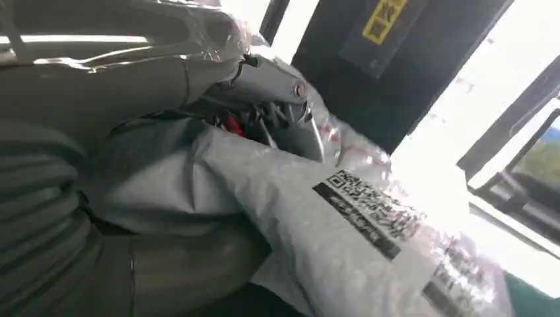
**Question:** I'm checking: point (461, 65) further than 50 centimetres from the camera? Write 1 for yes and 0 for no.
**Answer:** 0

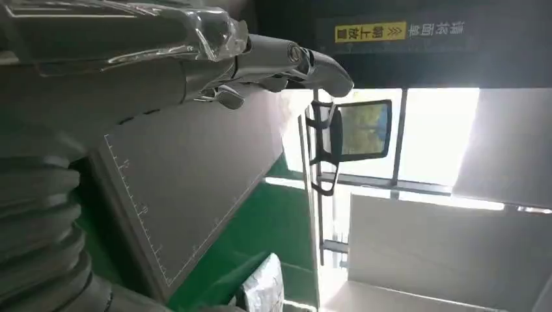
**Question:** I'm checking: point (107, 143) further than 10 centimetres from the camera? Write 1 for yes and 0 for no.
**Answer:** 1

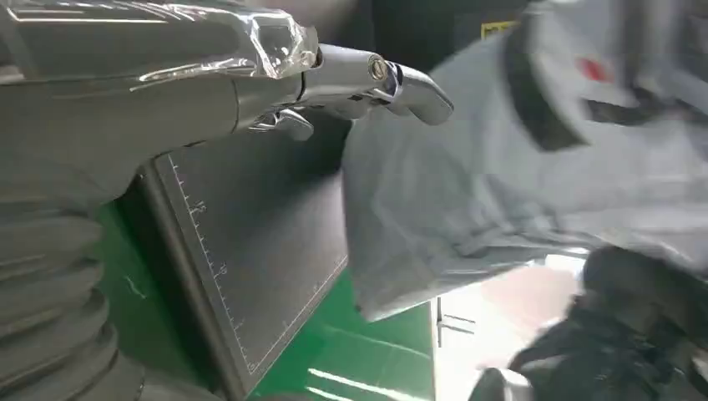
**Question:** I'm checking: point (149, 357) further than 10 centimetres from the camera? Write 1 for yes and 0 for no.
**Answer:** 1

